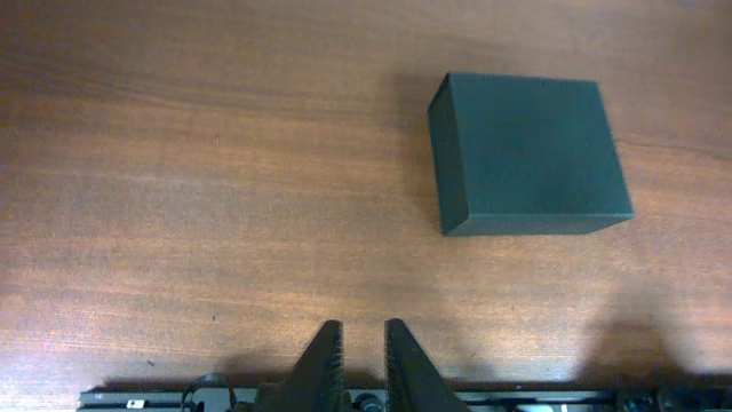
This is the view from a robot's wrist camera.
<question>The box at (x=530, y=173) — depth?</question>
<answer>0.413m</answer>
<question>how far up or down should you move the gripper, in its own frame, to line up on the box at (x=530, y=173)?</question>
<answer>down 0.076m</answer>
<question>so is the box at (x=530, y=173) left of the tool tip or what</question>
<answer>no</answer>
